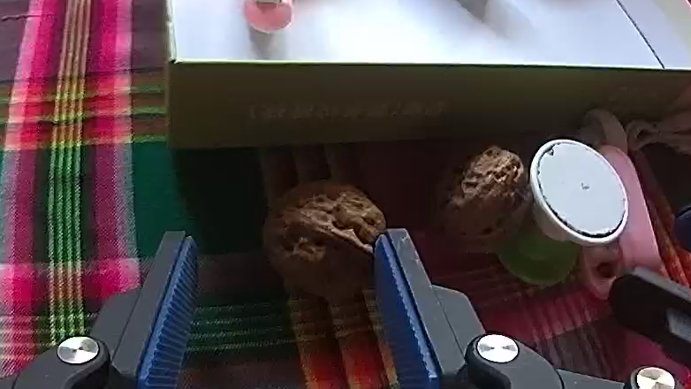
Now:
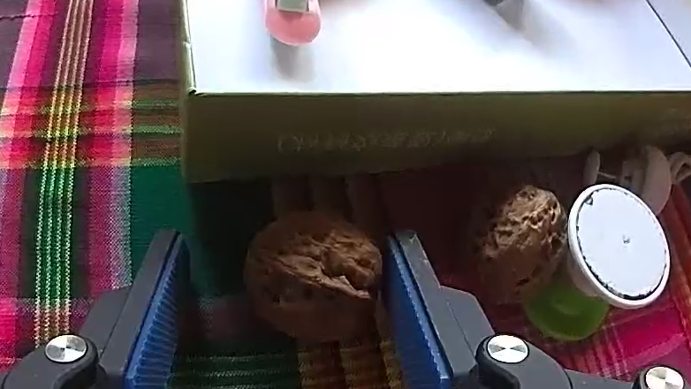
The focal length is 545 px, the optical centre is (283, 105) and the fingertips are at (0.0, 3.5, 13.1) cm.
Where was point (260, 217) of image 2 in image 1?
[247, 182]
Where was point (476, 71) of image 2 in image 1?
[441, 54]
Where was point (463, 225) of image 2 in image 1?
[434, 185]
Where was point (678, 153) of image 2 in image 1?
[636, 121]
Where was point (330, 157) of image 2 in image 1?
[302, 126]
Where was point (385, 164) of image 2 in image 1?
[358, 133]
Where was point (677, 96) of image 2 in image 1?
[636, 74]
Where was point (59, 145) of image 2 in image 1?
[66, 127]
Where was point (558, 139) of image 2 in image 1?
[520, 113]
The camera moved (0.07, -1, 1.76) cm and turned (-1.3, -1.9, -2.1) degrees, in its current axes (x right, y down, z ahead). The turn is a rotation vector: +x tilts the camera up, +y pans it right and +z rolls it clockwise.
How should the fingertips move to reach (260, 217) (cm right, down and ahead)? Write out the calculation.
In image 1: (247, 182)
Lens distortion: small
Corrected for the turn = (247, 182) rotated by (1.3, 1.9, 2.1) degrees = (263, 168)
Shift in y = 168 − 217 = -49 px
Pixels from centre = 168 − 105 = 63 px
Depth = (focal length × move down − pixels from centre × move ahead) / shift = (545 × (-1) − 63 × 1.76) / (-49) = (-545 − 110.88) / (-49) = -655.88 / (-49) = 13.4 cm
Right of the camera = (x − centre x) × depth / focal length = (260 − 283) × 13.4 / 545 = -0.6 cm
Down from the camera = (y − centre y) × depth / focal length = (217 − 105) × 13.4 / 545 = 2.8 cm
From the fingertips = (right, down, depth) − fingertips = (-0.6, 2.8, 13.4) − (0.0, 3.5, 13.1) = (-0.6, -0.7, 0.3) cm
Between the fingers? maybe
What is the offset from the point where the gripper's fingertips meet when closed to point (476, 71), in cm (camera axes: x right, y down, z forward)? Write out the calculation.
In image 1: (441, 54)
Lens distortion: small
Corrected for the turn = (441, 54) rotated by (1.3, 1.9, 2.1) degrees = (463, 47)
Shift in y = 47 − 71 = -24 px
Pixels from centre = 47 − 105 = -58 px
Depth = (focal length × move down − pixels from centre × move ahead) / shift = (545 × (-1) − (-58) × 1.76) / (-24) = (-545 − (-102.08)) / (-24) = -442.92 / (-24) = 18.5 cm
Right of the camera ≈ 6.9 cm
Down from the camera ≈ -1.2 cm
From the fingertips = (right, down, depth) − fingertips = (6.9, -1.2, 18.5) − (0.0, 3.5, 13.1) = (6.9, -4.7, 5.4) cm
Between the fingers? no
